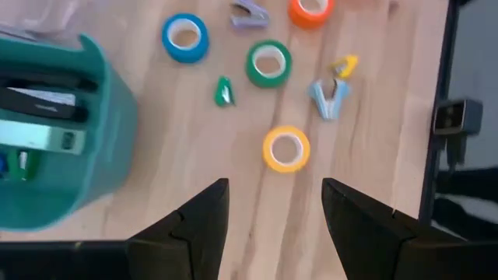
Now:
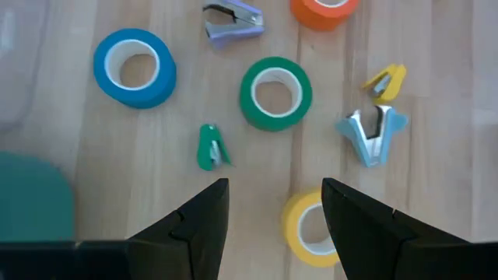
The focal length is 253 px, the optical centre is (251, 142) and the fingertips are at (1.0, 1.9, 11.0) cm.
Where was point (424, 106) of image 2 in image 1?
[371, 86]
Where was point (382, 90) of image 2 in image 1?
[340, 70]
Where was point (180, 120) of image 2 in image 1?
[207, 74]
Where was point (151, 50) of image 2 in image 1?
[196, 27]
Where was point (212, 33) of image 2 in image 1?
[234, 21]
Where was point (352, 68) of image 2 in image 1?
[323, 54]
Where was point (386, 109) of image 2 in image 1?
[339, 81]
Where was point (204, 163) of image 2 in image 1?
[218, 100]
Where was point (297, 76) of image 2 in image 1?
[284, 54]
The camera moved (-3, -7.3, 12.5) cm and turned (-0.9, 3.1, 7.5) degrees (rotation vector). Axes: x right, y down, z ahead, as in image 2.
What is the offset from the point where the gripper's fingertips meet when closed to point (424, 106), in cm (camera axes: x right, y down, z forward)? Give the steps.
Match in image 1: (371, 86)
Lens distortion: small
Corrected for the turn = (371, 86) rotated by (0.9, -3.1, -7.5) degrees = (347, 69)
Disparity in x = 347 - 424 = -77 px
Pixels from centre = 347 - 251 = 96 px
Depth = (focal length · move right - pixels from centre · move ahead) / disparity = (253 · (-3) - 96 · 12.5) / (-77) = (-759 - 1200) / (-77) = -1959 / (-77) = 25.4 cm
Right of the camera ≈ 17.6 cm
Down from the camera ≈ -3.6 cm
From the fingertips = (right, down, depth) - fingertips = (17.6, -3.6, 25.4) - (1.0, 1.9, 11.0) = (16.6, -5.5, 14.4) cm
Between the fingers? no
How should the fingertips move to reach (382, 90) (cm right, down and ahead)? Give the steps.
Match in image 1: (340, 70)
Lens distortion: small
Corrected for the turn = (340, 70) rotated by (0.9, -3.1, -7.5) degrees = (315, 57)
Disparity in x = 315 - 382 = -67 px
Pixels from centre = 315 - 251 = 64 px
Depth = (focal length · move right - pixels from centre · move ahead) / disparity = (253 · (-3) - 64 · 12.5) / (-67) = (-759 - 800) / (-67) = -1559 / (-67) = 23.3 cm
Right of the camera = (x - centre x) · depth / focal length = (382 - 251) · 23.3 / 253 = 12.1 cm
Down from the camera = (y - centre y) · depth / focal length = (90 - 142) · 23.3 / 253 = -4.8 cm
From the fingertips = (right, down, depth) - fingertips = (12.1, -4.8, 23.3) - (1.0, 1.9, 11.0) = (11.1, -6.7, 12.3) cm
Between the fingers? no
